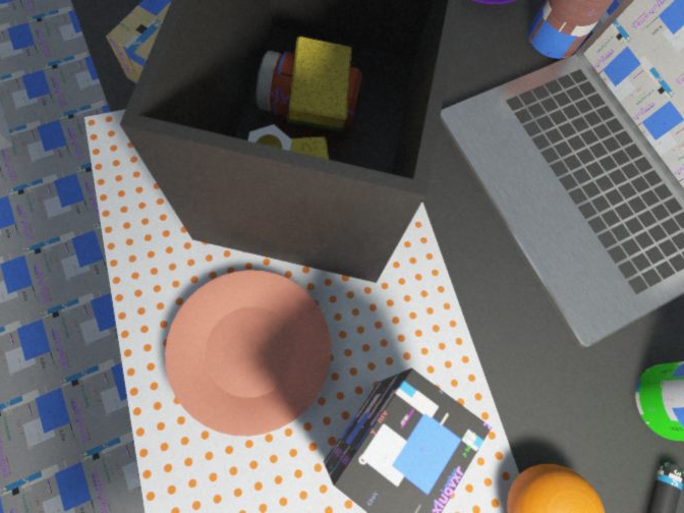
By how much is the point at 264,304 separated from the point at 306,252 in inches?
2.88

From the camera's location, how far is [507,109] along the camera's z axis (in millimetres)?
590

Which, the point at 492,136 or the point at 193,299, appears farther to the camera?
the point at 492,136

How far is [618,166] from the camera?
1.895ft

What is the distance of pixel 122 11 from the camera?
0.605 metres

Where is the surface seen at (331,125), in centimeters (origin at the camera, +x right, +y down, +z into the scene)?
(-1.1, -13.4, 50.6)

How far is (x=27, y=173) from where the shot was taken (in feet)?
4.332

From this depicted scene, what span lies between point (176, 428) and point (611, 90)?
0.615m

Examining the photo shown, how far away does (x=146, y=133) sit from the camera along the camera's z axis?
0.318 m

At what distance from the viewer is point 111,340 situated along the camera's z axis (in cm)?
120.6

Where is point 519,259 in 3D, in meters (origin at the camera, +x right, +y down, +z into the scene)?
(0.195, 0.003, 0.546)

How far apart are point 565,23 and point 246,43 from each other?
14.40 inches

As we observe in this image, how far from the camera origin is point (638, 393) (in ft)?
1.644

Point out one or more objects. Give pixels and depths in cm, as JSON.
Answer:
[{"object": "box", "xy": [405, 447], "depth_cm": 32.3}, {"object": "laptop", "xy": [641, 156], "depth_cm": 58.4}, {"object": "plate", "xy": [247, 353], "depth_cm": 48.8}]

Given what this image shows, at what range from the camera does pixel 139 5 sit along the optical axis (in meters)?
0.524

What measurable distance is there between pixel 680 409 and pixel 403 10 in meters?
0.481
